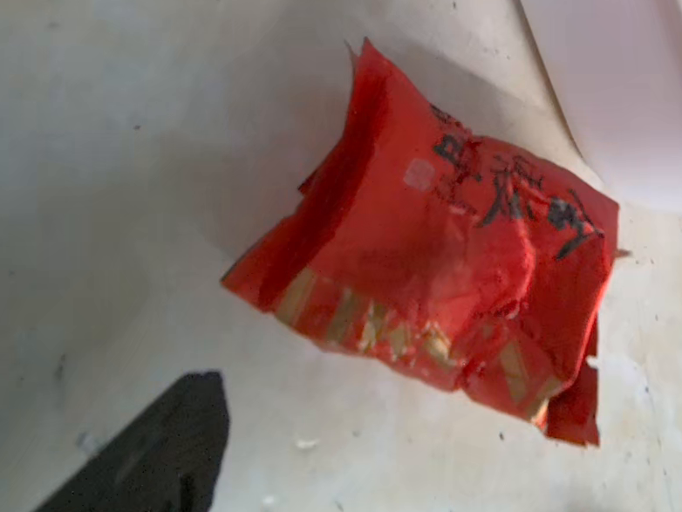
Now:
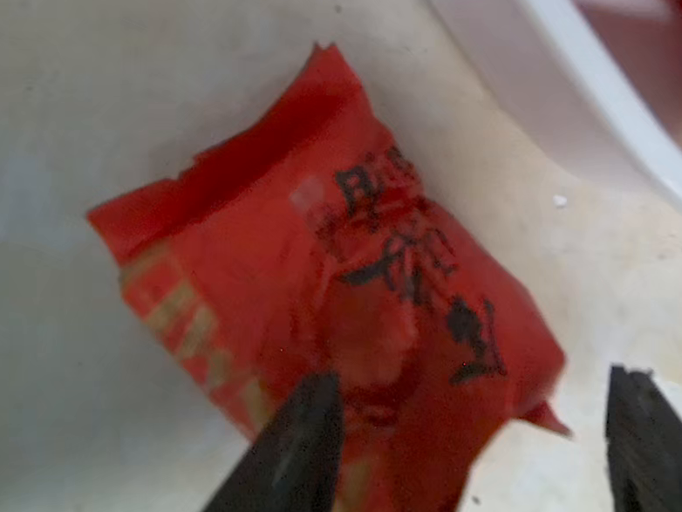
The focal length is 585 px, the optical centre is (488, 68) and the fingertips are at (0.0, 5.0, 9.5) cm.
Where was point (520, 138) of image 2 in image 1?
[563, 144]
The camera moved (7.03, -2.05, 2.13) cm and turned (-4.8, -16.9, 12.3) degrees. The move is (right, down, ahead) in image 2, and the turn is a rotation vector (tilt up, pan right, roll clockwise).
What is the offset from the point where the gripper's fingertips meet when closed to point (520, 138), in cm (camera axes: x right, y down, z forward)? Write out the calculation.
Match in image 1: (563, 144)
Lens distortion: small
Corrected for the turn = (563, 144) rotated by (4.8, 16.9, -12.3) degrees = (759, 60)
Shift in x = 759 - 520 = 239 px
Pixels from centre = 759 - 488 = 271 px
Depth = (focal length * move right - pixels from centre * move ahead) / shift = (585 * 7.03 - 271 * 2.13) / 239 = (4112.55 - 577.23) / 239 = 3535.32 / 239 = 14.8 cm
Right of the camera ~ 0.8 cm
Down from the camera ~ 1.6 cm
Offset = (right, down, depth) - fingertips = (0.8, 1.6, 14.8) - (0.0, 5.0, 9.5) = (0.8, -3.4, 5.3) cm
Between the fingers? no
